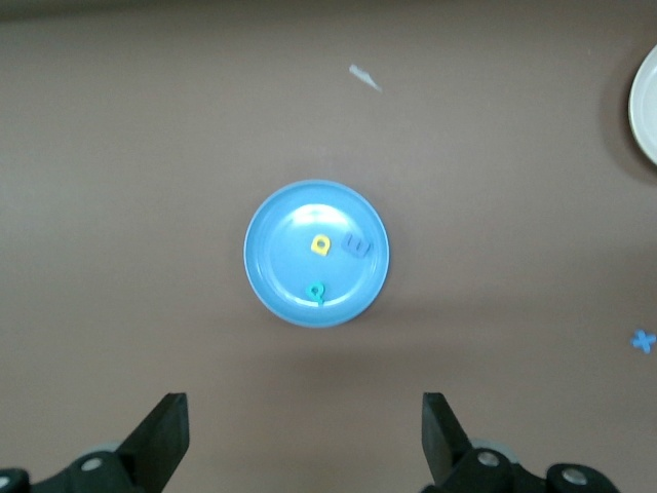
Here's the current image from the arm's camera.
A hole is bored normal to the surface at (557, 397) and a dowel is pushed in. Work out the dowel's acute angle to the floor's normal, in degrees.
0

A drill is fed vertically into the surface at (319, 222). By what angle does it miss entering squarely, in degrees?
1

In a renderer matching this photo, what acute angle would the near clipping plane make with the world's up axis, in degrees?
84

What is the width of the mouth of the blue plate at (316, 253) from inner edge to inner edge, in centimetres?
19

